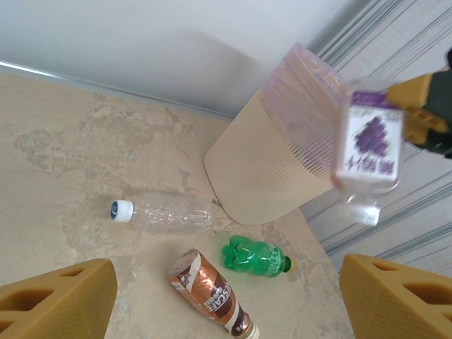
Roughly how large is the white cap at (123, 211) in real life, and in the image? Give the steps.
Physical span ≈ 3.1 cm
Edges: (110, 211), (133, 211)
Span in pixels = 133 - 110 = 23 px
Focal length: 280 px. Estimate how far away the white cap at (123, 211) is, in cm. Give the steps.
Distance = focal length × physical span / span in pixels = 280 × 3.1 / 23 = 37.7 cm
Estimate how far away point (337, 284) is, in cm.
68.6
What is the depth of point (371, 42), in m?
0.745
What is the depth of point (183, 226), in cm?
42.4
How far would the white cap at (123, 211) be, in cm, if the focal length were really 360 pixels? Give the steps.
Distance = focal length × physical span / span in pixels = 360 × 3.1 / 23 = 48.5 cm
